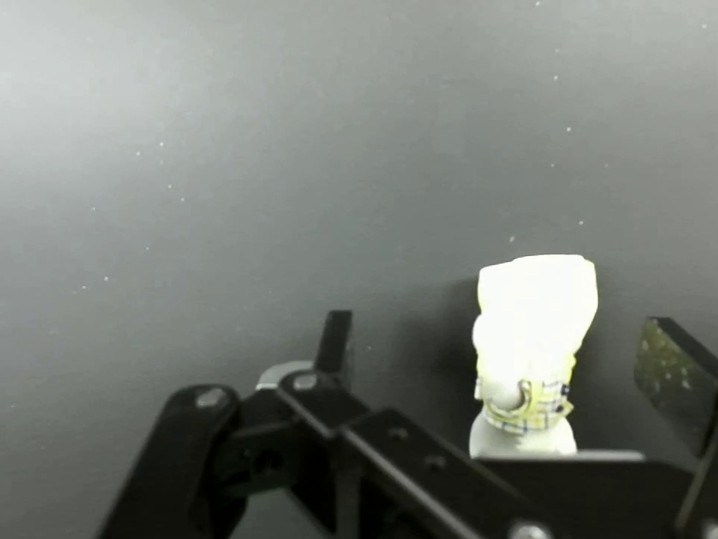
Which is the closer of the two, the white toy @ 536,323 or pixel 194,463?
It's pixel 194,463.
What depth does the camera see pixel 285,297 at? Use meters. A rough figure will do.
0.20 m from the camera.
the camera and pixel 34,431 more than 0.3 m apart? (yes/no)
No.
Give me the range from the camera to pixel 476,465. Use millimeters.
It's 85 mm away.
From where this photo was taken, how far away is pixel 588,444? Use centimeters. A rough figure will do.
It's 20 cm away.
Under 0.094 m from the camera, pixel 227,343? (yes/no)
No.
